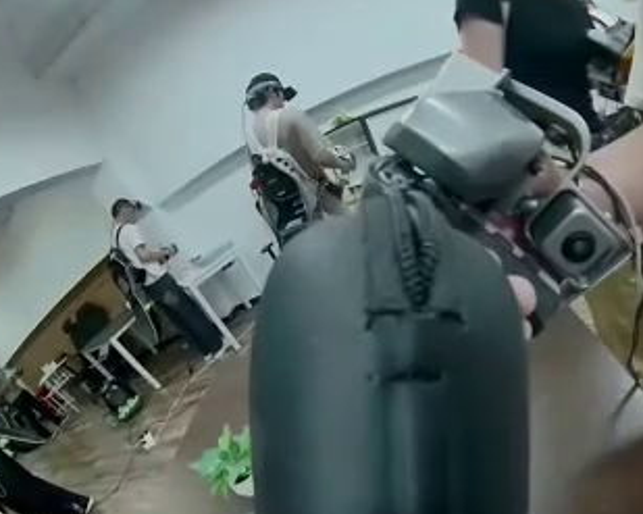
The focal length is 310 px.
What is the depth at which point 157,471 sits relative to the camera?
175.0cm

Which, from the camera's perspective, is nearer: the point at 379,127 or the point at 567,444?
the point at 567,444

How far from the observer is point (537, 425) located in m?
0.264

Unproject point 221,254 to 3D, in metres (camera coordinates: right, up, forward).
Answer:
(-0.874, 0.039, 2.811)

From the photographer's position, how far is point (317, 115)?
9.285 feet

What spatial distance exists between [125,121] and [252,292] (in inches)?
86.18

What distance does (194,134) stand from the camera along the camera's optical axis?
2957 millimetres

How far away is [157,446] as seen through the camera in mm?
2027

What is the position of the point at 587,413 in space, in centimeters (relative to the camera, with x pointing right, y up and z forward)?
(29.5, -15.3, 24.2)

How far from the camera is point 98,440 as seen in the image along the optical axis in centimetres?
270.1

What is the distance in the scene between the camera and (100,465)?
221.3cm

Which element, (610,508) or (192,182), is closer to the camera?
(610,508)

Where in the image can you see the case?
[388,413]

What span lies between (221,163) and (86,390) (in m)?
3.852

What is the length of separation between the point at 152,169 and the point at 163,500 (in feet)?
10.659

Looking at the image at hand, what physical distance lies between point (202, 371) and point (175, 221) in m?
1.594

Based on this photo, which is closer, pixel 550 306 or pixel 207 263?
pixel 550 306

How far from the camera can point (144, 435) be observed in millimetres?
2205
